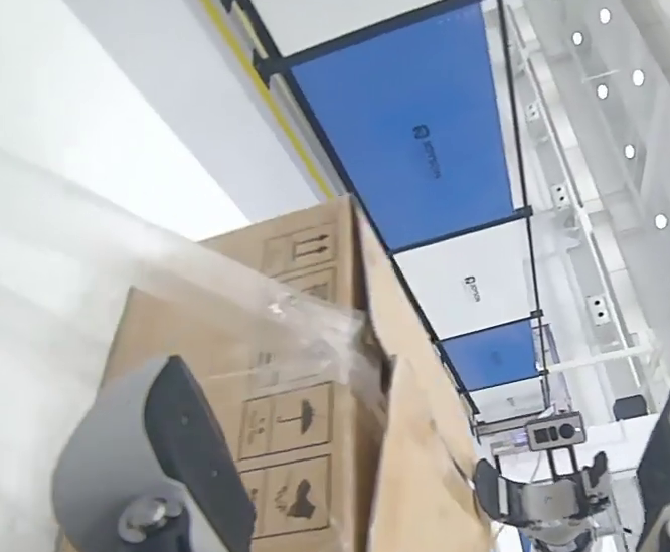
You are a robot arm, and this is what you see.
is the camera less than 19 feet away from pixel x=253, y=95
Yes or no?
yes
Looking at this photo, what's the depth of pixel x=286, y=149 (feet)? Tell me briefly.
Roughly 8.4 feet from the viewpoint.
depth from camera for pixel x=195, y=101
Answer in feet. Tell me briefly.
Its depth is about 6.2 feet.
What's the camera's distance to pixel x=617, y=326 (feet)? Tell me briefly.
Maybe 19.7 feet.
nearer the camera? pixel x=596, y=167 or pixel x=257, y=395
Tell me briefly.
Should be pixel x=257, y=395.
